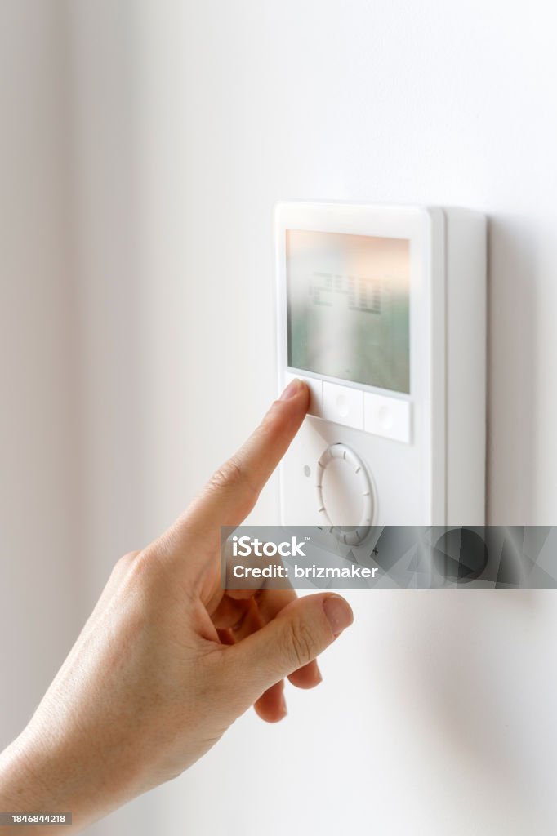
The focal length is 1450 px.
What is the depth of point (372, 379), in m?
0.491
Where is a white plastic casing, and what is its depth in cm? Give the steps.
Position in the image: (441, 378)
Edge pixels: (390, 523), (411, 207)
Span in pixels = √((411 - 390)² + (523 - 207)²) = 317 px
Real span ≈ 10.4 cm
Depth = focal length · real span / span in pixels = 1450 · 10.4 / 317 = 47.6 cm
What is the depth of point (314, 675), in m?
0.558
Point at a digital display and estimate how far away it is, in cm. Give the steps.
Position in the image: (349, 306)
Edge pixels: (324, 233), (378, 386)
Span in pixels = √((378 - 324)² + (386 - 233)²) = 162 px
Real span ≈ 5.6 cm
Depth = focal length · real span / span in pixels = 1450 · 5.6 / 162 = 50.1 cm
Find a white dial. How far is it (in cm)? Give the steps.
Position in the image: (345, 494)
Edge pixels: (335, 444), (354, 545)
Span in pixels = √((354 - 335)² + (545 - 444)²) = 103 px
Real span ≈ 3.7 cm
Depth = focal length · real span / span in pixels = 1450 · 3.7 / 103 = 52.1 cm
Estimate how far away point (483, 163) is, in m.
0.472
